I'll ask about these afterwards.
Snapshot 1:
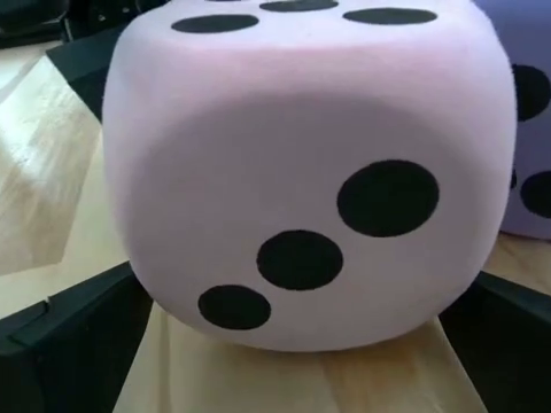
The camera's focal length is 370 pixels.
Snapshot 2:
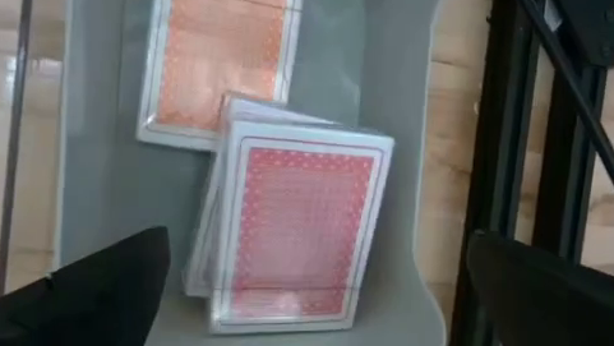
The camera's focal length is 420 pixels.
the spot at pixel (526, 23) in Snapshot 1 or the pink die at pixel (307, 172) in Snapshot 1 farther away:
The spot at pixel (526, 23) in Snapshot 1
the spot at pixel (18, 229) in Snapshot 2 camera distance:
0.179 metres
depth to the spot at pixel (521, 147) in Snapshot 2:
0.248 metres
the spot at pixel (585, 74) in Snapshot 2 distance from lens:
0.256 metres
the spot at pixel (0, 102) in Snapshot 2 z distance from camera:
0.174 metres
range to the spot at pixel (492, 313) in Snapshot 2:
0.099 metres
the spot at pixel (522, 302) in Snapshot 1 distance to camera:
0.078 metres
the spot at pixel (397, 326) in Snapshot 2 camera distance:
0.166 metres
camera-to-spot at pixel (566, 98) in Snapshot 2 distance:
0.263 metres
